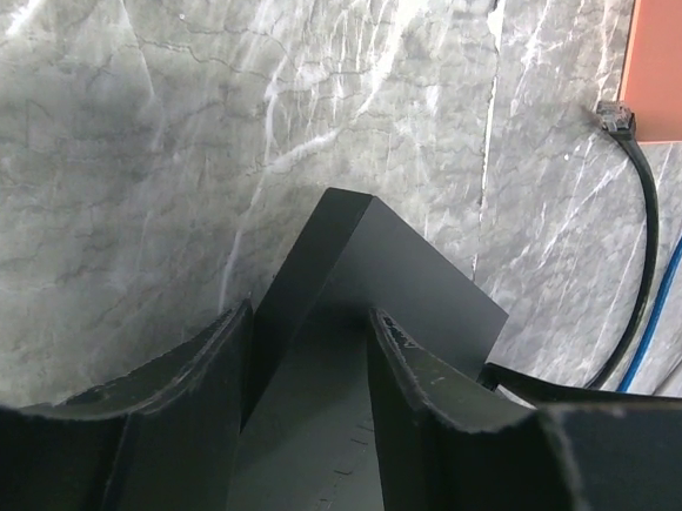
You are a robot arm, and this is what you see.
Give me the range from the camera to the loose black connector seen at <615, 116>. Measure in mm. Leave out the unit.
241

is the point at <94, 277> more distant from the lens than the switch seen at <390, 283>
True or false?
False

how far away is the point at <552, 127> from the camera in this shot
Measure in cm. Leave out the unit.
23.4

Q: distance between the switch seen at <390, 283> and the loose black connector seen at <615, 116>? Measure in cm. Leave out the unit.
17.3

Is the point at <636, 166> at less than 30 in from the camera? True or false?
True

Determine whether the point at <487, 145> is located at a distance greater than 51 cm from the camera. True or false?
False

